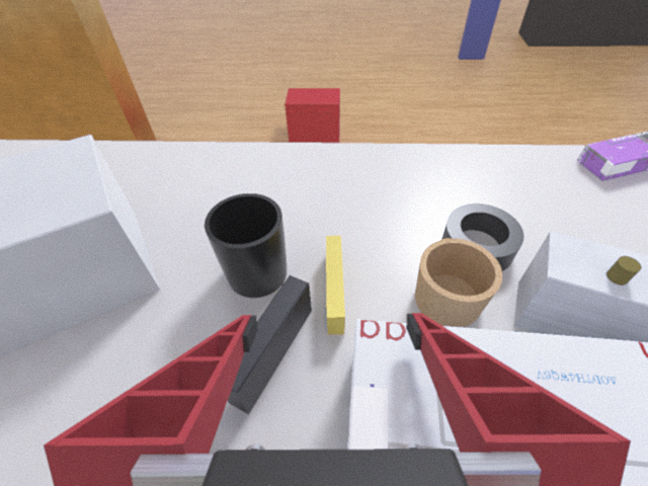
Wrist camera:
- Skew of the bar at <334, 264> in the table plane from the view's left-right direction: 90°
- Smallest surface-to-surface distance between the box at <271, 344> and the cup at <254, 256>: 0.014m
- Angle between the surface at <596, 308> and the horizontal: 90°
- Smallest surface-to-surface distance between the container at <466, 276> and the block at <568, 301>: 0.017m
